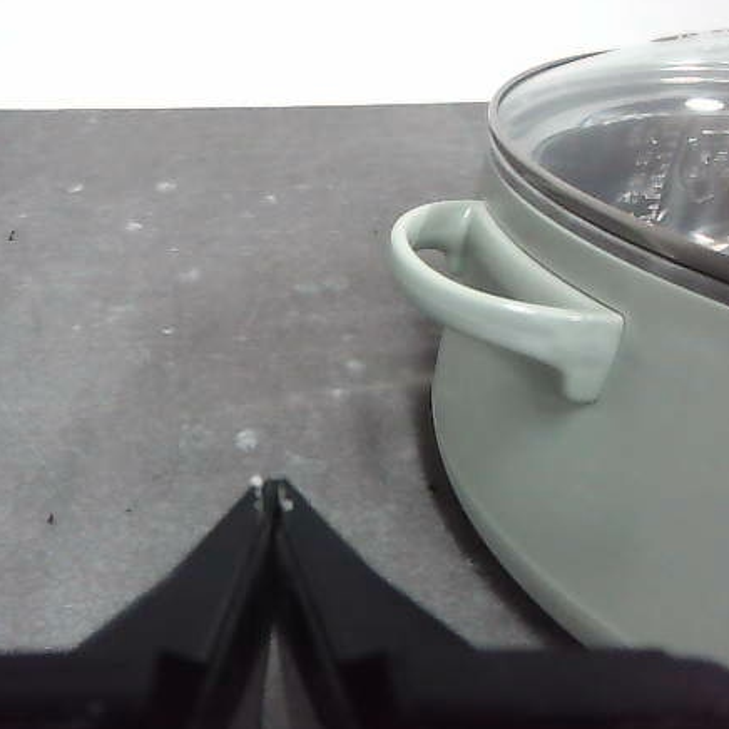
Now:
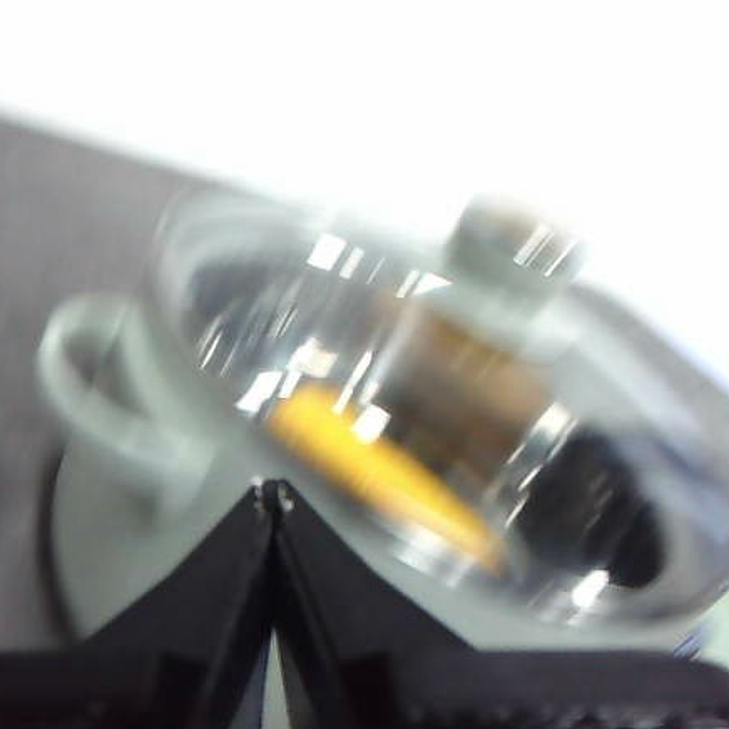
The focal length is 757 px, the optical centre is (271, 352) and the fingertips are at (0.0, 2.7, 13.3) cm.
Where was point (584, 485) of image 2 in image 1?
out of view
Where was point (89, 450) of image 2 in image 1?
[465, 338]
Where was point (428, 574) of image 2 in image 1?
out of view
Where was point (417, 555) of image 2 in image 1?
out of view
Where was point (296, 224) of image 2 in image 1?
[660, 66]
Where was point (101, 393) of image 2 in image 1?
[465, 283]
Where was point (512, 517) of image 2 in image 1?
out of view
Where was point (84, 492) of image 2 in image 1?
[469, 387]
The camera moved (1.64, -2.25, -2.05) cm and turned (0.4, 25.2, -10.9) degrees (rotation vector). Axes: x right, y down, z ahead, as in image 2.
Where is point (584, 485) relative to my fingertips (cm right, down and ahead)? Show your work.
Match in image 1: out of view, so can't triangulate
Depth by eye ≈ 34.3 cm
Right of the camera = (x − centre x) × depth / focal length = (584 − 271) × 34.3 / 757 = 14.2 cm
Down from the camera = (y − centre y) × depth / focal length = (485 − 352) × 34.3 / 757 = 6.0 cm
From the fingertips = (right, down, depth) − fingertips = (14.2, 6.0, 34.3) − (0.0, 2.7, 13.3) = (14.2, 3.3, 21.0) cm
Between the fingers? no
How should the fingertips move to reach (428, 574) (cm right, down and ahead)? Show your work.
Match in image 1: out of view, so can't triangulate
Depth by eye ≈ 20.2 cm
Right of the camera = (x − centre x) × depth / focal length = (428 − 271) × 20.2 / 757 = 4.2 cm
Down from the camera = (y − centre y) × depth / focal length = (574 − 352) × 20.2 / 757 = 5.9 cm
From the fingertips = (right, down, depth) − fingertips = (4.2, 5.9, 20.2) − (0.0, 2.7, 13.3) = (4.2, 3.2, 6.9) cm
Between the fingers? no
